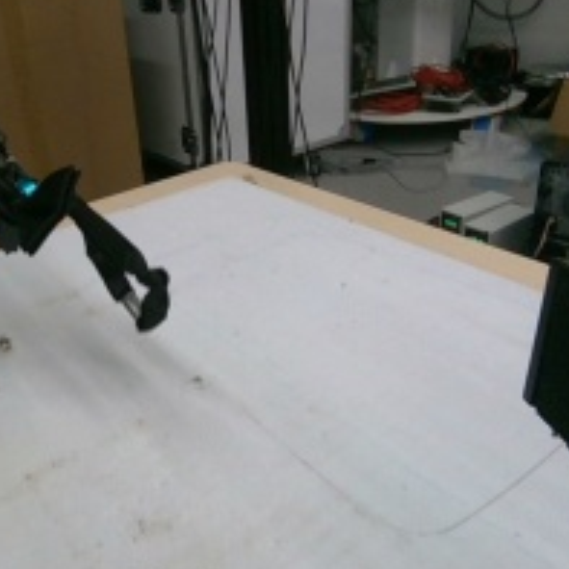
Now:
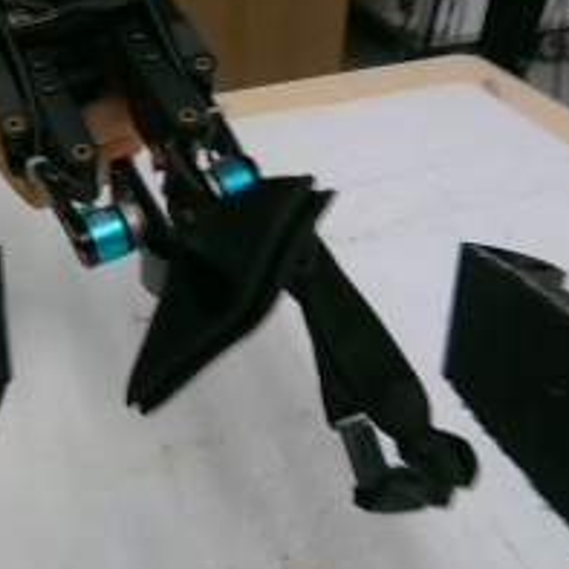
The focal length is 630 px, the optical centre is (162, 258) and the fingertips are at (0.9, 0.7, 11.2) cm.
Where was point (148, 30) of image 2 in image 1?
out of view
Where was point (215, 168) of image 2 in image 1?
[19, 185]
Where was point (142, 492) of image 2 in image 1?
[15, 511]
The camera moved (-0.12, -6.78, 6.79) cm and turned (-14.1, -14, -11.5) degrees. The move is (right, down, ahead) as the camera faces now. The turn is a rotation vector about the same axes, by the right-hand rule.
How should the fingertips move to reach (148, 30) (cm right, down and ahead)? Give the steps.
Same point in image 1: out of view, so can't triangulate
Depth by eye ~ 20.4 cm
Right of the camera = (x - centre x) * depth / focal length = (148 - 162) * 20.4 / 630 = -0.5 cm
Down from the camera = (y - centre y) * depth / focal length = (30 - 258) * 20.4 / 630 = -7.4 cm
From the fingertips = (right, down, depth) - fingertips = (-0.5, -7.4, 20.4) - (0.9, 0.7, 11.2) = (-1.4, -8.1, 9.2) cm
Between the fingers? no
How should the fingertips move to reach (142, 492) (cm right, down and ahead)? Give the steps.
Same point in image 1: (15, 511)
Lens distortion: small
Corrected for the turn = (15, 511) rotated by (14.1, 14, 11.5) degrees = (147, 323)
Shift in y = 323 - 492 = -169 px
Pixels from centre = 323 - 258 = 65 px
Depth = (focal length * move down - pixels from centre * move ahead) / shift = (630 * (-6.78) - 65 * 6.79) / (-169) = (-4271.4 - 441.35) / (-169) = -4712.75 / (-169) = 27.9 cm
Right of the camera = (x - centre x) * depth / focal length = (142 - 162) * 27.9 / 630 = -0.9 cm
Down from the camera = (y - centre y) * depth / focal length = (492 - 258) * 27.9 / 630 = 10.4 cm
From the fingertips = (right, down, depth) - fingertips = (-0.9, 10.4, 27.9) - (0.9, 0.7, 11.2) = (-1.8, 9.7, 16.7) cm
Between the fingers? no
